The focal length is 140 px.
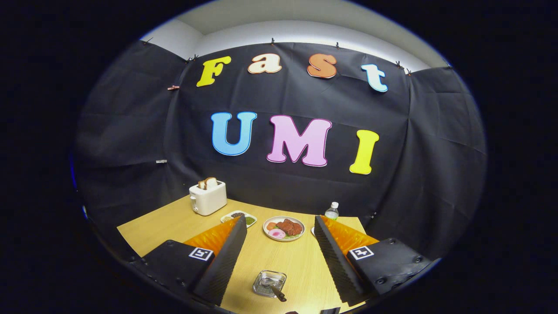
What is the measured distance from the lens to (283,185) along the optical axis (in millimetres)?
882

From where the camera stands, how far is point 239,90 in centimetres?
80.6

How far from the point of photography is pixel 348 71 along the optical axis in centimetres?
64.8

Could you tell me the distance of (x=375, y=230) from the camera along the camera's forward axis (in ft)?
2.57

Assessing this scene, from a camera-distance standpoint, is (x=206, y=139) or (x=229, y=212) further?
(x=206, y=139)

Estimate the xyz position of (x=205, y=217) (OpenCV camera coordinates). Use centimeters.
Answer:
(-42.5, 35.0, 65.5)

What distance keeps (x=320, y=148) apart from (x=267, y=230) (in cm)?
57.5

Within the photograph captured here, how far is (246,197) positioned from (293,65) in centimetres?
107.5

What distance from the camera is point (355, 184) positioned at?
2.628 feet

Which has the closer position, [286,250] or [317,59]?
[286,250]

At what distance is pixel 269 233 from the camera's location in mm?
583

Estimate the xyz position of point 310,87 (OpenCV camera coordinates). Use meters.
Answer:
(0.162, -0.507, 0.726)

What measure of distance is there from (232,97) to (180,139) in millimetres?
622

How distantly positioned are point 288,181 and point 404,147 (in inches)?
32.42

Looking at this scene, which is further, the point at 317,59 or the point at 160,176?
the point at 160,176

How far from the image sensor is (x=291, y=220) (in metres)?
0.71

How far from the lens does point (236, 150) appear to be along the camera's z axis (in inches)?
35.13
